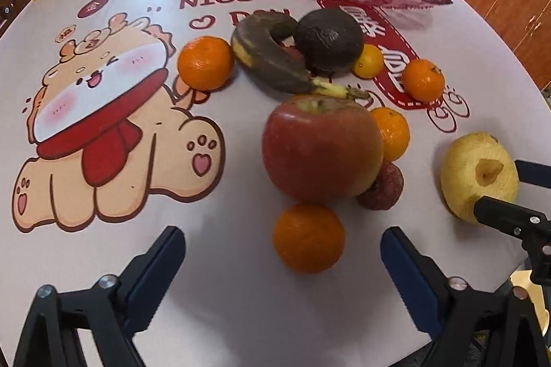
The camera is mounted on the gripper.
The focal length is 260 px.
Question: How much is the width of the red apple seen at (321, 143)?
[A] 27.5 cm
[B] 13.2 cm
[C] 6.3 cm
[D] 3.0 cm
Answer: C

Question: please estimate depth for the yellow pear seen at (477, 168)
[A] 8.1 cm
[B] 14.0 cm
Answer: B

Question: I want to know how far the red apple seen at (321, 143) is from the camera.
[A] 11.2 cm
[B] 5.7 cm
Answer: A

